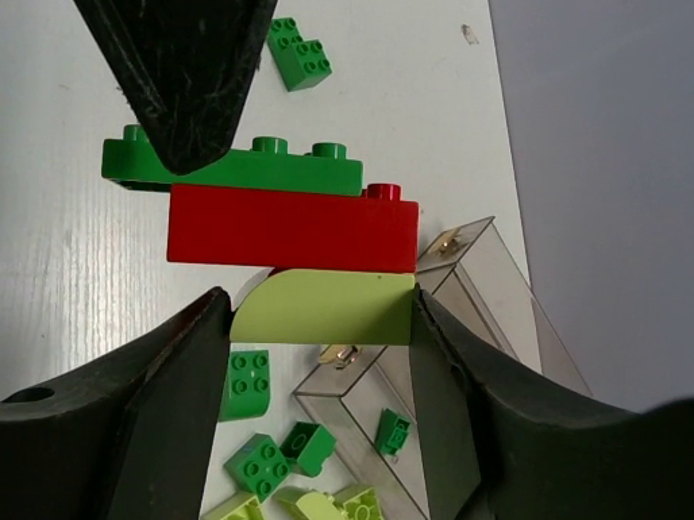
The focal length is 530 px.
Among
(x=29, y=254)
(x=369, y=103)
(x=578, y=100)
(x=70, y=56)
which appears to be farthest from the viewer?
(x=578, y=100)

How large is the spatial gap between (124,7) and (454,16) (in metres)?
0.627

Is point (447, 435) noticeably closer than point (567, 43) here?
Yes

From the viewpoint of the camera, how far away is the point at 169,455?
97mm

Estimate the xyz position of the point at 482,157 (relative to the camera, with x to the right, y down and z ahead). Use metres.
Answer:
(0.158, -0.120, 0.613)

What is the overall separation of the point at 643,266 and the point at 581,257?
0.066m

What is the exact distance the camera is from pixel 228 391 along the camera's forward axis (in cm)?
35.9

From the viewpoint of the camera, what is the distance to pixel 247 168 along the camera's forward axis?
0.130 m

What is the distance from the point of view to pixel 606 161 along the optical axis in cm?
56.1

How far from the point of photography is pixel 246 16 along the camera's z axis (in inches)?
3.62

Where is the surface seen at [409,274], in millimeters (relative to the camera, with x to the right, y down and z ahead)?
(17, 4, 141)

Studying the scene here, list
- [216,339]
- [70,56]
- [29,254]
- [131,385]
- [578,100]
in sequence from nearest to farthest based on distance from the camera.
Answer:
[131,385], [216,339], [29,254], [70,56], [578,100]

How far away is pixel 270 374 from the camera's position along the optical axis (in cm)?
39.9

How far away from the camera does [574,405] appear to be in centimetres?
7.2

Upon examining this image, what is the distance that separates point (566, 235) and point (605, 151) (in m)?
0.099

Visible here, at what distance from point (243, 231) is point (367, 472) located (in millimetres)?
323

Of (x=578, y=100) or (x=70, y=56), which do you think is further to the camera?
(x=578, y=100)

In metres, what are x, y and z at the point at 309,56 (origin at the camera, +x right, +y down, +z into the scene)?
(-0.032, -0.174, 0.444)

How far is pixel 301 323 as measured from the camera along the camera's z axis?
13.5 centimetres

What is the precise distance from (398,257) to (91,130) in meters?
0.295

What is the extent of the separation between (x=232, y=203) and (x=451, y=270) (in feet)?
1.096

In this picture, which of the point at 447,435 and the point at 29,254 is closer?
the point at 447,435

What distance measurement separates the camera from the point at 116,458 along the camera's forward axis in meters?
0.075
